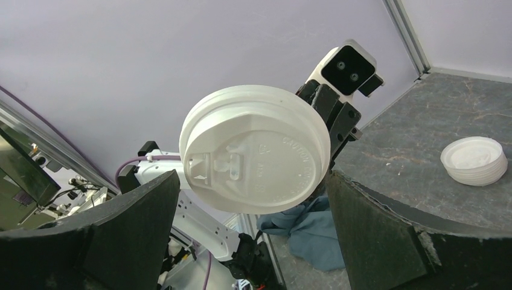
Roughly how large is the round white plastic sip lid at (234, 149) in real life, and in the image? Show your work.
Real size ≈ 9.1 cm
Endpoints: (179, 149), (329, 149)
Size in the image = 329 - 179 = 150 px
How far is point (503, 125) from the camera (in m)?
0.543
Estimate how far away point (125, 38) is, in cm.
68.0
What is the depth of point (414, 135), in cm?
67.7
